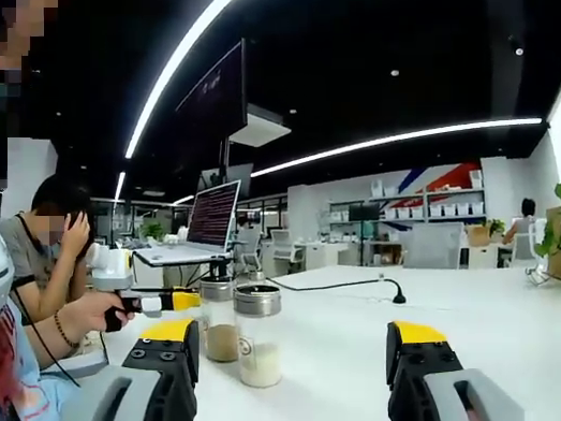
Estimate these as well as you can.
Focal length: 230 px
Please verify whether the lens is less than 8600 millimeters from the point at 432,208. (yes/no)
Yes
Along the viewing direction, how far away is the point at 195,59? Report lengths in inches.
75.7 inches.
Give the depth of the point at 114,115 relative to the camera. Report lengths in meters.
2.521 meters or so.
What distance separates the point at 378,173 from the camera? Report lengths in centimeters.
I'd say 533.1 centimeters.
